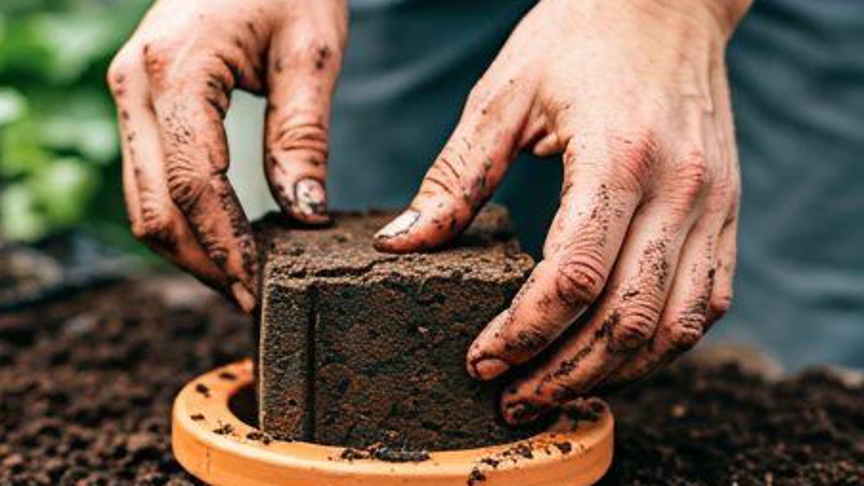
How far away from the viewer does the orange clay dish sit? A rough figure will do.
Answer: ~50 cm
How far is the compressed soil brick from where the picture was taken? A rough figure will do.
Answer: ~52 cm
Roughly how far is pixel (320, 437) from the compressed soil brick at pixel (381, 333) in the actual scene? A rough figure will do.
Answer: ~5 cm
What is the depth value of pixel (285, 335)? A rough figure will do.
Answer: ~52 cm
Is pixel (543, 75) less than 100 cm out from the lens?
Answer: yes
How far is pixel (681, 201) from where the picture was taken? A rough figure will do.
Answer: ~52 cm
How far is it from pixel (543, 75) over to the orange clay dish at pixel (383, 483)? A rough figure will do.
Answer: ~16 cm
